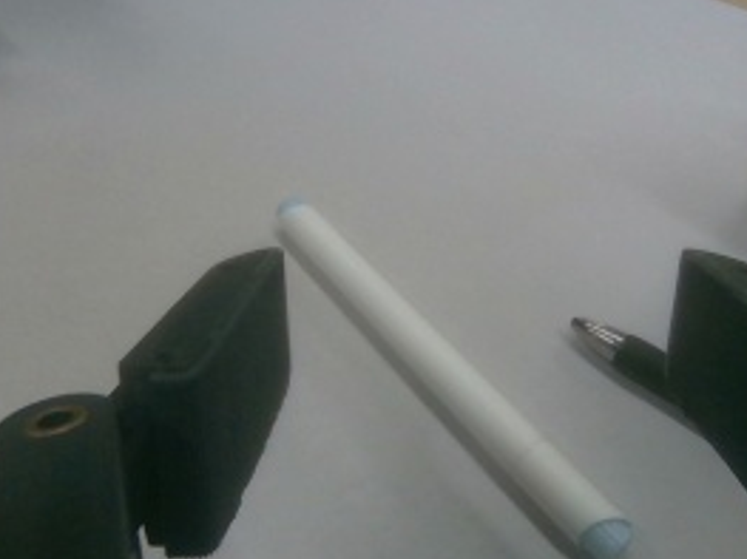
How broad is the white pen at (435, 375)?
1.2 cm
